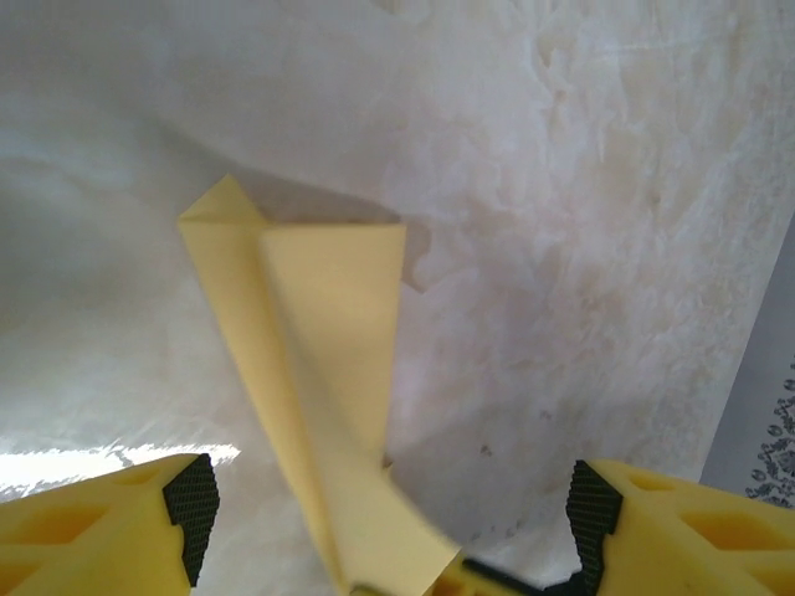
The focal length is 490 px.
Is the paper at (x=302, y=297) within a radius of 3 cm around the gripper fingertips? No
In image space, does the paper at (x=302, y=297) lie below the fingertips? No
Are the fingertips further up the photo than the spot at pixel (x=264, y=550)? Yes
